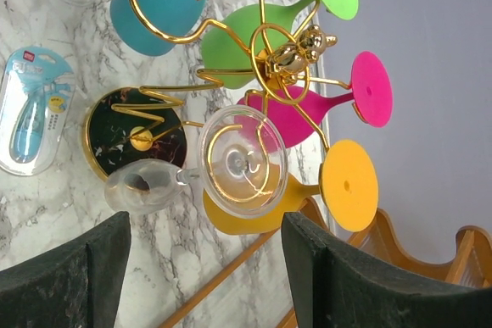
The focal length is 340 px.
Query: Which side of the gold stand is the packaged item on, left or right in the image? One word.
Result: Left
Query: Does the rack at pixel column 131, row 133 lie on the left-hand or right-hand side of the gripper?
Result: left
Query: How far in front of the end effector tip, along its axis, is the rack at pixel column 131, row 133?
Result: approx. 268 mm
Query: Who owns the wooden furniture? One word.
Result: Unknown
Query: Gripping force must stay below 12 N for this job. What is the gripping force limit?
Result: The gripping force must stay below 12 N.
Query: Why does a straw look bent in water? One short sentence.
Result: Light refracts as it passes between water and air.
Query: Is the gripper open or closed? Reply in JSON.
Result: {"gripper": "open"}
